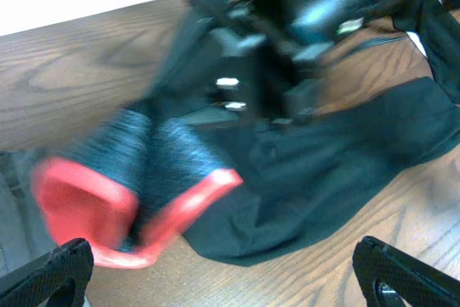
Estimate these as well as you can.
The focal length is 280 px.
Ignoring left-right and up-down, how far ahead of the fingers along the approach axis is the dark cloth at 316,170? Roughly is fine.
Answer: Something like 28 cm.
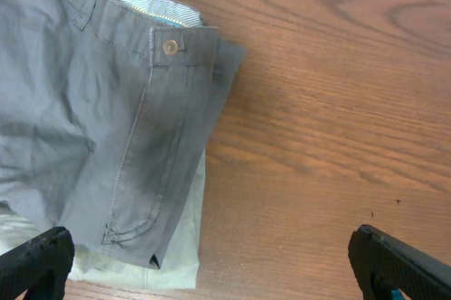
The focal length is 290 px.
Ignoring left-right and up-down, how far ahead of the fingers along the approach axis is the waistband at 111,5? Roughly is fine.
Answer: Something like 22 cm.
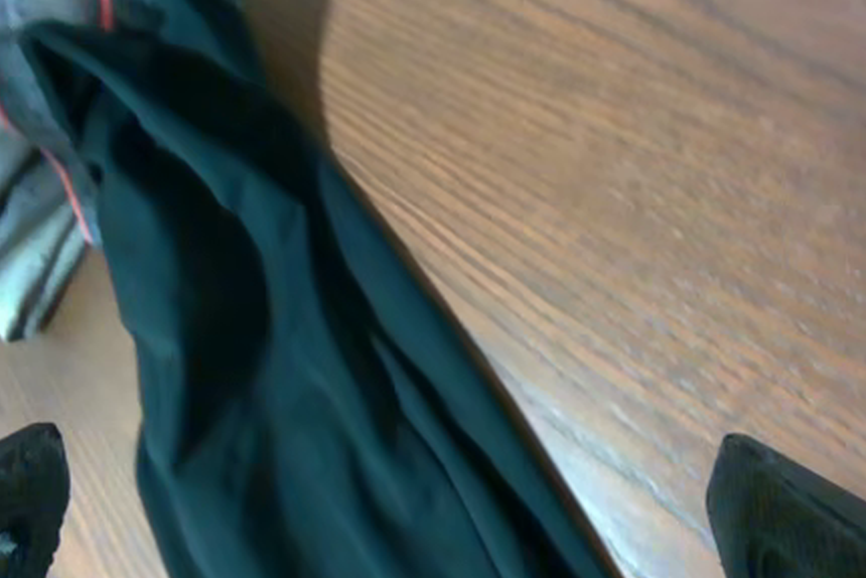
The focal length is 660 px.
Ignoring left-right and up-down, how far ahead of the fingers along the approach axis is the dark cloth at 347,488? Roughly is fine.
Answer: Something like 14 cm.
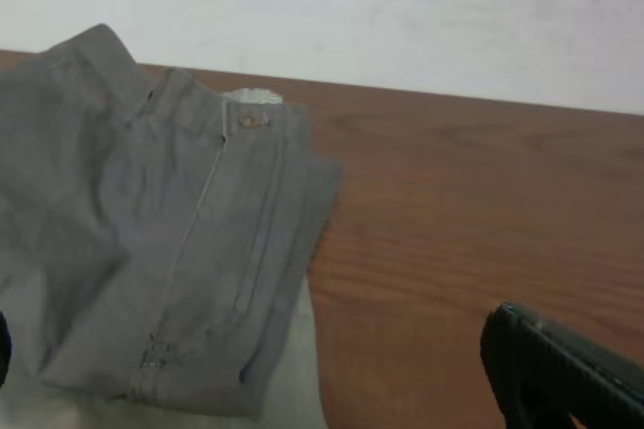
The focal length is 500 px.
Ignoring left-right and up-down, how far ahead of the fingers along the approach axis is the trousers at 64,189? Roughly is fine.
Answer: Something like 20 cm.
